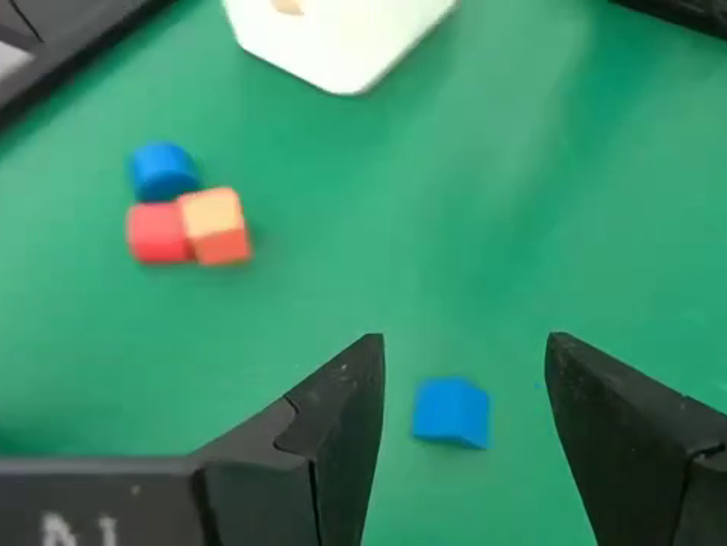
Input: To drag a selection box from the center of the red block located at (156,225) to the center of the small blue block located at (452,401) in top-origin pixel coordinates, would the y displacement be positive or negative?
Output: positive
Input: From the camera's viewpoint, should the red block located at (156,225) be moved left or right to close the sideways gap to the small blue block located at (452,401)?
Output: right
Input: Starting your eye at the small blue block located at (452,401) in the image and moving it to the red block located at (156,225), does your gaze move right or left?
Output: left
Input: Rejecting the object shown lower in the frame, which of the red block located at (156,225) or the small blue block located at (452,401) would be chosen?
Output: the red block
